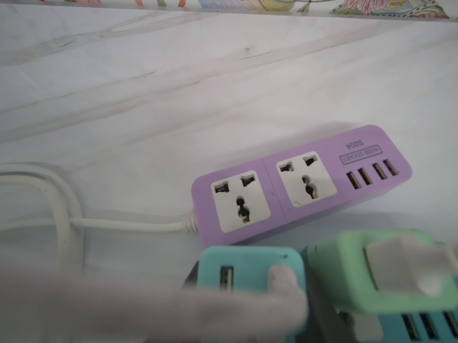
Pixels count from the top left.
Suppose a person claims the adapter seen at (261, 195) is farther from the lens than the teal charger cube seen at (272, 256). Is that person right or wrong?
Right
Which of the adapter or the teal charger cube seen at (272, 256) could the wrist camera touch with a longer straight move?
The adapter
